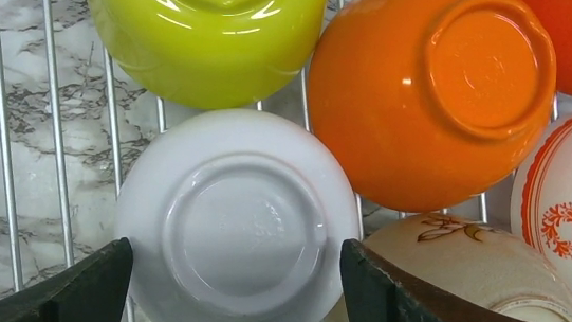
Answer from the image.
Is the glossy orange bowl located at (x=431, y=76) less than 19 cm away from the gripper tips or not? Reply YES or NO. YES
What distance along the pointing axis separates the jaws from the beige bowl located at (x=474, y=260)? I'd say 0.5 cm.
On which side, left or right, of the fingers is the beige bowl located at (x=474, y=260)? I'm going with right.
Do you know how far the fingertips are from the small white bowl located at (x=236, y=215)? Close to 1.5 cm.
Suppose you drive the end effector forward by 9.7 cm. Would you still come up short of the round lime-yellow bowl located at (x=210, y=21)? Reply YES or NO. NO
what sideways move puts the gripper in line with the round lime-yellow bowl located at (x=210, y=21)? From here, 1.0 cm to the left.
